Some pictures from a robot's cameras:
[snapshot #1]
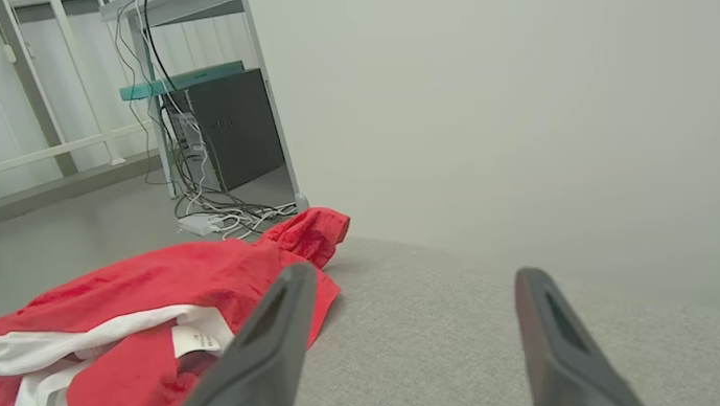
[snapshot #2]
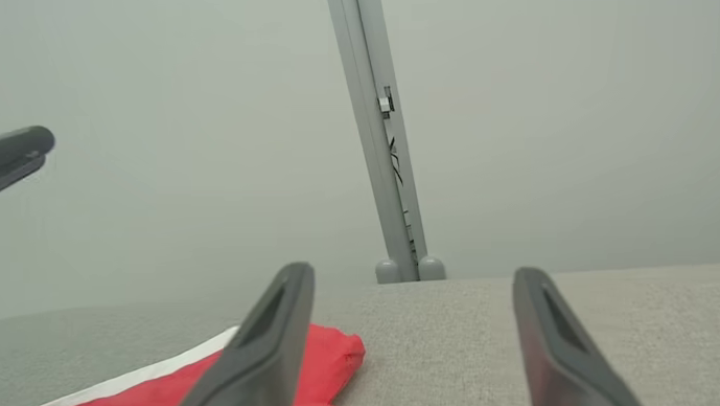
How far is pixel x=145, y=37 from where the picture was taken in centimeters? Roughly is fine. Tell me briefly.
Estimated at 80 centimeters.
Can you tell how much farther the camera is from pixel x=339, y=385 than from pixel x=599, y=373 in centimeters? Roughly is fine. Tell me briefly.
Pixel x=339, y=385 sits 24 centimeters further back.
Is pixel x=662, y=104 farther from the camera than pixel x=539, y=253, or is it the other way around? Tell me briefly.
I think pixel x=539, y=253.
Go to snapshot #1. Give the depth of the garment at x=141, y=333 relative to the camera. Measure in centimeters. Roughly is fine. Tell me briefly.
37 centimeters or so.
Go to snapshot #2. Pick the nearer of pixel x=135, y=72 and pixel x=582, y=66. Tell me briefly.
Pixel x=582, y=66 sits closer.
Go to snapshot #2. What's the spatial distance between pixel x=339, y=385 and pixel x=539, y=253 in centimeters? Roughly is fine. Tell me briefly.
Roughly 50 centimeters.
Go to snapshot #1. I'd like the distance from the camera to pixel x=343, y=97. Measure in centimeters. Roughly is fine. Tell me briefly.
About 104 centimeters from the camera.
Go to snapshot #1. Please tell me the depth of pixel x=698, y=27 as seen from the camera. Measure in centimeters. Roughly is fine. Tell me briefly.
That's 54 centimeters.
